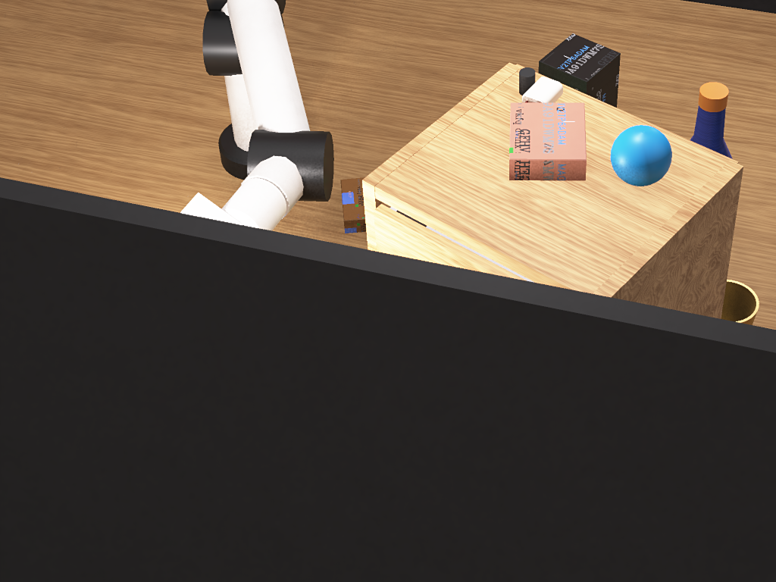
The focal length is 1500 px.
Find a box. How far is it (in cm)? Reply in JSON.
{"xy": [547, 142], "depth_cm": 142.6}
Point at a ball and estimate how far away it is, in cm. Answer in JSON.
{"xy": [641, 155], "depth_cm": 137.4}
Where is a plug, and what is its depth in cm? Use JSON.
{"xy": [543, 92], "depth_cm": 149.5}
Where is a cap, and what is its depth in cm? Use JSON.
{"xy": [526, 79], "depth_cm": 150.5}
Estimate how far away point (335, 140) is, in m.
2.038
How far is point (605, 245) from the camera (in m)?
1.360
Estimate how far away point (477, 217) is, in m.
1.395
